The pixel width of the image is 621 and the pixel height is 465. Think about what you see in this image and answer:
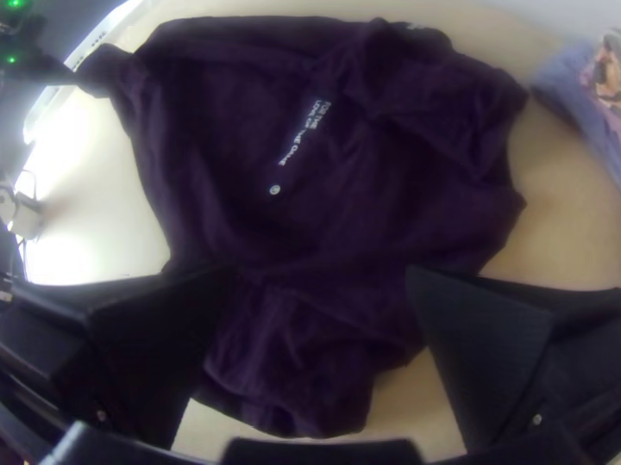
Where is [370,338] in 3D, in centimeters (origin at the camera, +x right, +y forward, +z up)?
(3.7, 17.9, -6.9)

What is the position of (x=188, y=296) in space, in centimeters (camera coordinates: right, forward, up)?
(-3.5, 7.9, -1.9)

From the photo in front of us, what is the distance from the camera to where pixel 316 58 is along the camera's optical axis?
0.894 feet

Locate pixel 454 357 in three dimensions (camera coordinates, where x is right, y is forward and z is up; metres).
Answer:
(0.043, 0.077, -0.039)

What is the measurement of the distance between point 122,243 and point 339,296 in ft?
0.866

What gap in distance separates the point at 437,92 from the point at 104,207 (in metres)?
0.408

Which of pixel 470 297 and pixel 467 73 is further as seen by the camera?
pixel 467 73

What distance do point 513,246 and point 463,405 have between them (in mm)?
188

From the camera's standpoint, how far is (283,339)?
18.8cm

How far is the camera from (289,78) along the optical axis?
29.2 cm

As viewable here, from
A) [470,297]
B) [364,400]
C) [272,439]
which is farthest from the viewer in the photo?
[272,439]

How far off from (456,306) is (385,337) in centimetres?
11.2

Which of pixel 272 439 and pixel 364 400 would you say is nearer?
pixel 364 400

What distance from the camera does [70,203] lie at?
0.355 m

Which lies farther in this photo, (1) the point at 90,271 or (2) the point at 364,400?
(1) the point at 90,271

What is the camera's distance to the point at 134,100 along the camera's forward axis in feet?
1.111

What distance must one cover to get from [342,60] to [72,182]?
454 millimetres

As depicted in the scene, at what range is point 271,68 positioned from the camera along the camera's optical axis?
0.985 feet

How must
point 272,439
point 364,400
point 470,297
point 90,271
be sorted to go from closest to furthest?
point 470,297 → point 364,400 → point 272,439 → point 90,271

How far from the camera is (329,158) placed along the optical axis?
25.0cm

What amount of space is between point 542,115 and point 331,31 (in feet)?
0.883

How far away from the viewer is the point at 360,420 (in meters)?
0.169

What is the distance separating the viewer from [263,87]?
0.990ft
